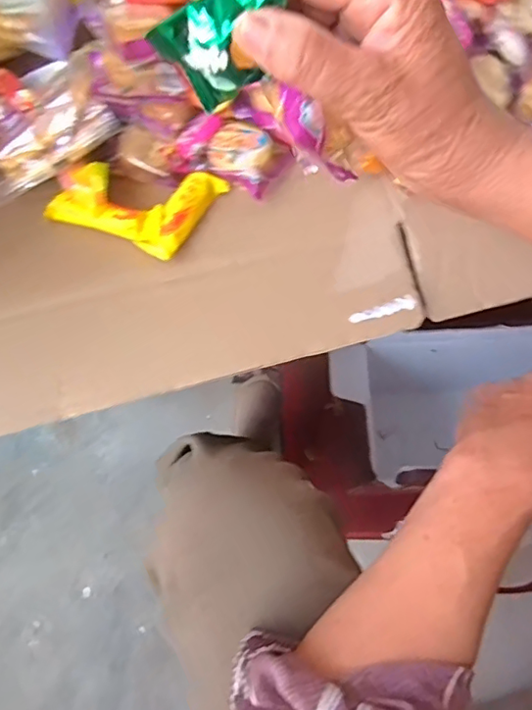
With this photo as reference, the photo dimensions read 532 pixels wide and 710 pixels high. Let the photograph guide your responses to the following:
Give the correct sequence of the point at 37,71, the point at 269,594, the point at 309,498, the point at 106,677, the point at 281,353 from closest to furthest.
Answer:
the point at 269,594 < the point at 309,498 < the point at 281,353 < the point at 37,71 < the point at 106,677

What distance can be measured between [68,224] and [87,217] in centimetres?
1.5

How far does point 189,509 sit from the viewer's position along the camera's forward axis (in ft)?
0.961

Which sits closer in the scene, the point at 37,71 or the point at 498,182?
the point at 498,182

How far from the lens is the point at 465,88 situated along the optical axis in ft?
0.718

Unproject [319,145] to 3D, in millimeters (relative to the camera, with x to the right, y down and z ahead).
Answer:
(22, -86, 227)

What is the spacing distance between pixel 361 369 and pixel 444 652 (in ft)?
0.839

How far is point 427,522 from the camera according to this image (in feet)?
0.939

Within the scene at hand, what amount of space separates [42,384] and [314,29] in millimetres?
243

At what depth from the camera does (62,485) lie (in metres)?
0.769

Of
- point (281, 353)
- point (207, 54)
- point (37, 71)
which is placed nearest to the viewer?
point (207, 54)

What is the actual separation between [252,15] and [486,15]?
256 mm

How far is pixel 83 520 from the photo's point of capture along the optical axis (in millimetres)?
760

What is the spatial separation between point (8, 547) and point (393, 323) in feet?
2.021

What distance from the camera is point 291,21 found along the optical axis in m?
0.207

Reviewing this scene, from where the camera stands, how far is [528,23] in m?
0.388

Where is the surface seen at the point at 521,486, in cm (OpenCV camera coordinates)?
(13.2, 6.8, 28.8)

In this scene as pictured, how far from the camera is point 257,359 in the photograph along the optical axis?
1.137 ft

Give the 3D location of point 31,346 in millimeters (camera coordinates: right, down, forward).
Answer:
(-143, -5, 342)

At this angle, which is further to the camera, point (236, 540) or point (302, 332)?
point (302, 332)

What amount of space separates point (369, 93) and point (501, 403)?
0.701 feet

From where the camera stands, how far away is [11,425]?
323 millimetres
